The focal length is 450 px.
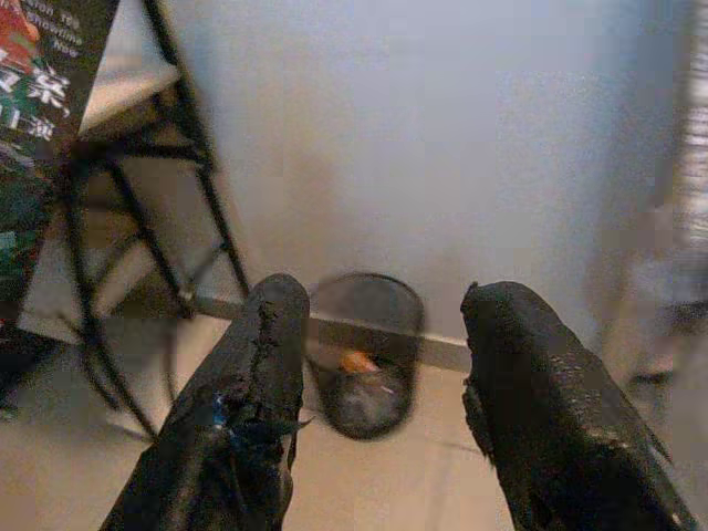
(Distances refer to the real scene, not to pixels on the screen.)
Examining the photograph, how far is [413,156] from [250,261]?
0.42 meters

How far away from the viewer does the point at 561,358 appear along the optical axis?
0.07m

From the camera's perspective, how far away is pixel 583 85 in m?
0.54

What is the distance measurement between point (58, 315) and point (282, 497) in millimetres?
867

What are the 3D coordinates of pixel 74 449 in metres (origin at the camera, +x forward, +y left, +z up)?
(0.888, 0.561, -0.377)

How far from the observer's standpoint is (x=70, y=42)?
0.22m

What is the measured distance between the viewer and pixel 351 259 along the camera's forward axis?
83.0 centimetres

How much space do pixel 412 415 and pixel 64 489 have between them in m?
0.67

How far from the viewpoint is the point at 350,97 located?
647 millimetres

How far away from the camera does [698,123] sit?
34.3 centimetres

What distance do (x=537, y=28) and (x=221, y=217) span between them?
59.5 cm

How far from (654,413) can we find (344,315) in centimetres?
55.1

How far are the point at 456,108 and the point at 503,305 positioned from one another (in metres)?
0.58

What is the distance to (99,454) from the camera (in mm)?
874

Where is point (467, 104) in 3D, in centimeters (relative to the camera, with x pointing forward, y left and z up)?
(60.0, -15.2, 21.1)

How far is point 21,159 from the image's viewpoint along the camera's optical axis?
224 millimetres

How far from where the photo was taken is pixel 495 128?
0.61 metres

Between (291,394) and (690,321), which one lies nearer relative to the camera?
(291,394)

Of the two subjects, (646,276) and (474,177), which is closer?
(646,276)

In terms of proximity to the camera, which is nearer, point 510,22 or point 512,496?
point 512,496

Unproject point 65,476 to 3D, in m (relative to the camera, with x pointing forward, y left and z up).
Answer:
(0.846, 0.550, -0.410)

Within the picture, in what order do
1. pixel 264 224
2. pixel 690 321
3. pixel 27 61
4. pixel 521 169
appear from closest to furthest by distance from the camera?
pixel 27 61, pixel 690 321, pixel 521 169, pixel 264 224

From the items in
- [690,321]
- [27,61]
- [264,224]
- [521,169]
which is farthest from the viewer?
[264,224]
